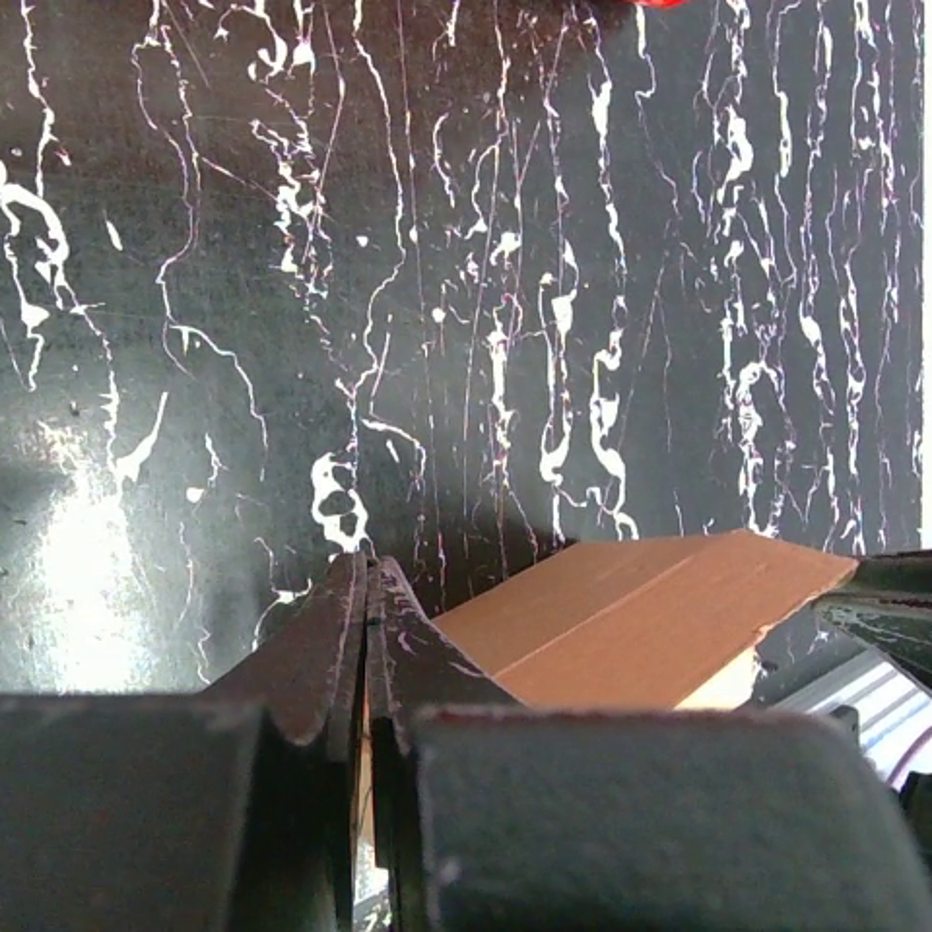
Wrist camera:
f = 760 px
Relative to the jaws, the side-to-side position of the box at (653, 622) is 11 centimetres to the right.
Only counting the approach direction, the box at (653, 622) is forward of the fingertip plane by 6 centimetres.
